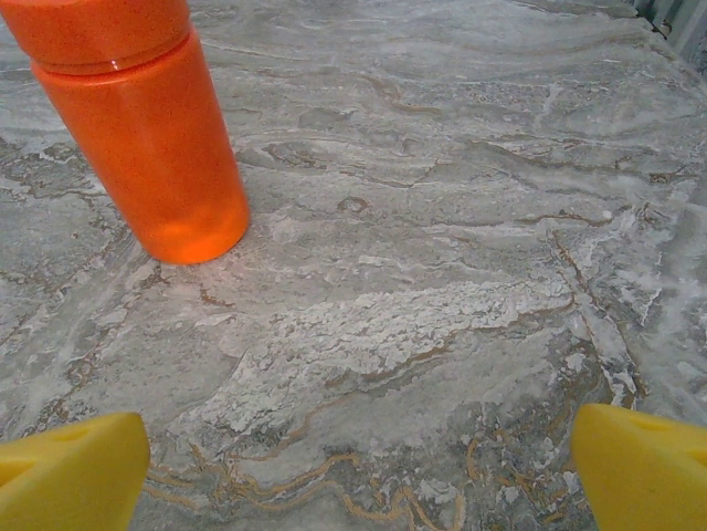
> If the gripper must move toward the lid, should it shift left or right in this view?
Left
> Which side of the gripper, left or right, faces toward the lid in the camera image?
Left
